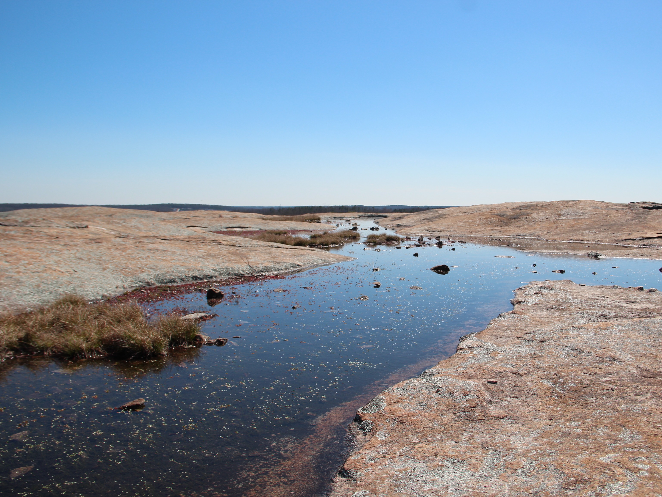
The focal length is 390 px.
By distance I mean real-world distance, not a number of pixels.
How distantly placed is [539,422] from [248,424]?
455cm

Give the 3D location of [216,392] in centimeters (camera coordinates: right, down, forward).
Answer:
(-225, 285, 778)

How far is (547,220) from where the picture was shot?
4977 centimetres

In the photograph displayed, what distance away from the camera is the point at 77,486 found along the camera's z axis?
5.16 metres

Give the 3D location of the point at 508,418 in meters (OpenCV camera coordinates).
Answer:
(2.63, 2.52, 5.67)

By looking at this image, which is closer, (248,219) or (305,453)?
(305,453)

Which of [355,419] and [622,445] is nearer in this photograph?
[622,445]

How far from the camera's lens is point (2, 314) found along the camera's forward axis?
10.9 m

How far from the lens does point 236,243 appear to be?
25.8 metres

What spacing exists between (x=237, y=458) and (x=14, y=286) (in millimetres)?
10697

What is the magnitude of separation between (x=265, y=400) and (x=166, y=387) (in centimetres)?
218

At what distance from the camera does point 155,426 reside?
657 cm

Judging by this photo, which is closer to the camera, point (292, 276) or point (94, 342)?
point (94, 342)

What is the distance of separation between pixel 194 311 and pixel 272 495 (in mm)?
9258

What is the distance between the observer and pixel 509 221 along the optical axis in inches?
2141

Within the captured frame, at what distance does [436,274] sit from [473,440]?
17.2 metres

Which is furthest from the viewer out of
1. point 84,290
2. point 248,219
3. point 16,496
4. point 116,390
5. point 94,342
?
point 248,219

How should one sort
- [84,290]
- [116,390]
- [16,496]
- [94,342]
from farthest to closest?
[84,290] > [94,342] > [116,390] > [16,496]

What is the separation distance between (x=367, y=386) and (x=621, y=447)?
177 inches

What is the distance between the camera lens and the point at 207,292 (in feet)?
52.6

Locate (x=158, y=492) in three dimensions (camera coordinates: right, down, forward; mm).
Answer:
(-2208, 3116, 5054)

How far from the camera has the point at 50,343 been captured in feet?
31.1

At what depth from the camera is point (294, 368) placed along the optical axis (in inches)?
352
